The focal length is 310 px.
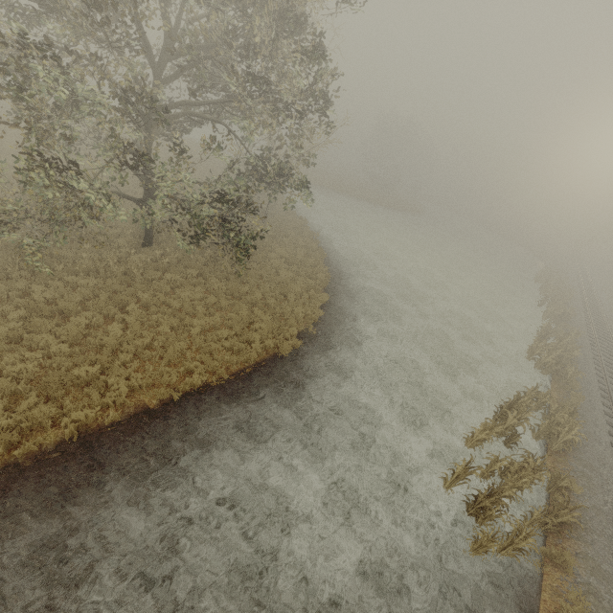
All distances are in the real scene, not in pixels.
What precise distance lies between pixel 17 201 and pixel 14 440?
8069 millimetres

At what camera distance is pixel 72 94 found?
31.2ft

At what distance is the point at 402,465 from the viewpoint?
424 inches

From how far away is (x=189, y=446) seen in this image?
29.0ft

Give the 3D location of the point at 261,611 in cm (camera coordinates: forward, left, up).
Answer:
(659, 98, -656)

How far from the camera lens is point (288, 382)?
473 inches

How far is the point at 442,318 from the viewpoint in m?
21.8

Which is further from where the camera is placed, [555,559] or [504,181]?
[504,181]

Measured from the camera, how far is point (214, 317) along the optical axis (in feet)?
42.7

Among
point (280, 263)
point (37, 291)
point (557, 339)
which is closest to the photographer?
point (37, 291)

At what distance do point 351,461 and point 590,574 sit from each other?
7.36 m

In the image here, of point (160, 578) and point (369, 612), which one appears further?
point (369, 612)

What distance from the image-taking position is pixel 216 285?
1477cm

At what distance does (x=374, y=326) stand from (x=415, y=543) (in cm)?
1066

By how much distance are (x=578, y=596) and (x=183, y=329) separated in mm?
14836

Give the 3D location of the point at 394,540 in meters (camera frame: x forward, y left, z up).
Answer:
(8.61, -2.46, -6.58)

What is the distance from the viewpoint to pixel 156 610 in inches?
241

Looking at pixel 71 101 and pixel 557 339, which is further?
pixel 557 339

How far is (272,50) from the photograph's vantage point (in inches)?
429

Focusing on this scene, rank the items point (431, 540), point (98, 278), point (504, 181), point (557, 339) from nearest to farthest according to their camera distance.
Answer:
point (431, 540) → point (98, 278) → point (557, 339) → point (504, 181)

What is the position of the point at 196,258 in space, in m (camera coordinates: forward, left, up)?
(16.75, 5.99, 2.64)

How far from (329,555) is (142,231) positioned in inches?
667
